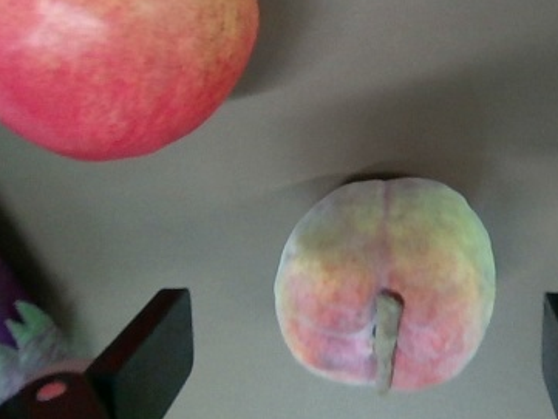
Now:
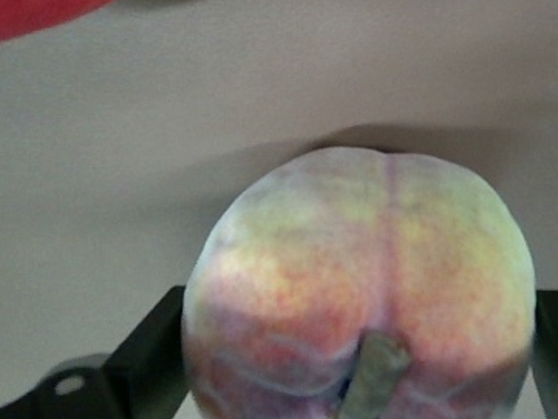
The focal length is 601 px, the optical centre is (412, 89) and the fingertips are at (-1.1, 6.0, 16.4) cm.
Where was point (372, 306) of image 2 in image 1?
[377, 279]
